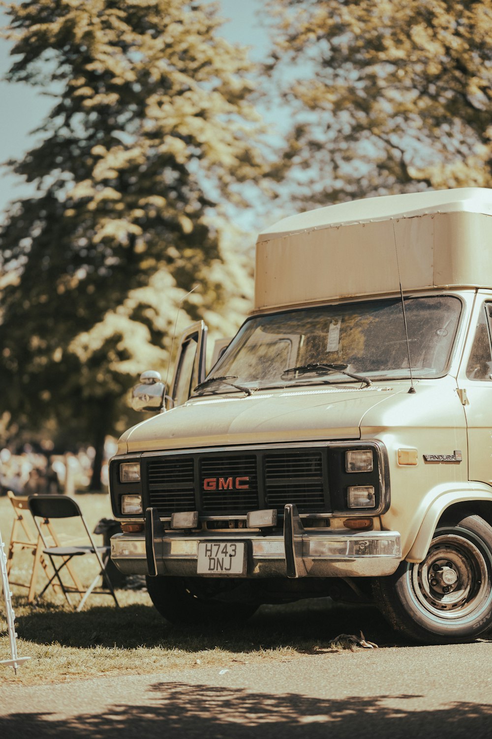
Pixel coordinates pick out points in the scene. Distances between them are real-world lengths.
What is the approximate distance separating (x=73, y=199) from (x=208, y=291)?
3.63m

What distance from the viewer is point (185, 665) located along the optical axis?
6.08 metres

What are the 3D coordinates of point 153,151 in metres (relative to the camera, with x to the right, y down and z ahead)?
(-2.03, -4.81, 22.28)

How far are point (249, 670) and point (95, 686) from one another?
2.96 ft

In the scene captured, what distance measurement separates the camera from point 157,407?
802 centimetres

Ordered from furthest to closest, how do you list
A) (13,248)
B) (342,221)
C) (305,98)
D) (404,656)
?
(13,248) > (305,98) > (342,221) > (404,656)

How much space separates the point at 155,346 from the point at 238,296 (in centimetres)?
271

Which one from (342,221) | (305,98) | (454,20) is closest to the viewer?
(342,221)

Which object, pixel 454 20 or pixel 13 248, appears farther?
pixel 13 248

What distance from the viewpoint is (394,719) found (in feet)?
15.0

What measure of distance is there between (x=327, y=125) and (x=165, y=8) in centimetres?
517

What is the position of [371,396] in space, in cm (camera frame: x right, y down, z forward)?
(79, 17, 639)

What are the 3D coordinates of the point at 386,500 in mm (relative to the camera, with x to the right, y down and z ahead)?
(841, 783, 6031)

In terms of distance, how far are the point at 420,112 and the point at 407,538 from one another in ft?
43.2

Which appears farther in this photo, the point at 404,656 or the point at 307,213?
the point at 307,213

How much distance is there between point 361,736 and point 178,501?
9.10ft

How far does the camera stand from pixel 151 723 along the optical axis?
4629 millimetres

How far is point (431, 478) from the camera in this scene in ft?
20.7

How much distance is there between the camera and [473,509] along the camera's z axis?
6.75 meters

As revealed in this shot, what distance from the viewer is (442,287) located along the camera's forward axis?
23.3 feet

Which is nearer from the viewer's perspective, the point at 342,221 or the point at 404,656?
the point at 404,656

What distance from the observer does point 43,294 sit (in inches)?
903

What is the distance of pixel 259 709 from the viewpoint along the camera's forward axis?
4859 millimetres
